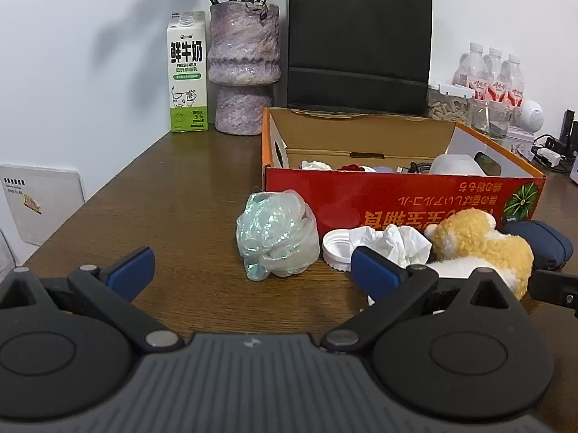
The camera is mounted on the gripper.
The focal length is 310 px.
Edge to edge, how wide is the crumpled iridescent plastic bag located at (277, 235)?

about 5.9 centimetres

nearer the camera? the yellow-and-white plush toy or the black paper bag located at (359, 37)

the yellow-and-white plush toy

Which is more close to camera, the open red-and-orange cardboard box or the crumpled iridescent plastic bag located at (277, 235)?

the crumpled iridescent plastic bag

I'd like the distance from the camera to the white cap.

about 24.1 centimetres

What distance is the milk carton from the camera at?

about 55.1 centimetres

